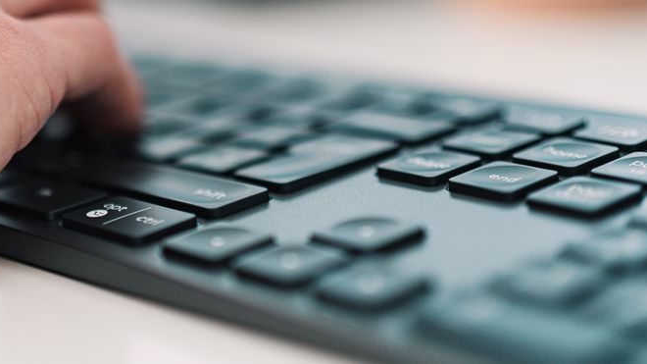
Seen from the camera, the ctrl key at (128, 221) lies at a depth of 294 mm.
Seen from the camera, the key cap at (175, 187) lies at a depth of 309 mm.
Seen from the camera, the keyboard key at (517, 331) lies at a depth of 243 mm.
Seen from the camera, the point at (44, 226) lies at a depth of 299 mm.
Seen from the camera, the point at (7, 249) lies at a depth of 299 mm.
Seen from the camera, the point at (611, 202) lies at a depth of 281 mm.
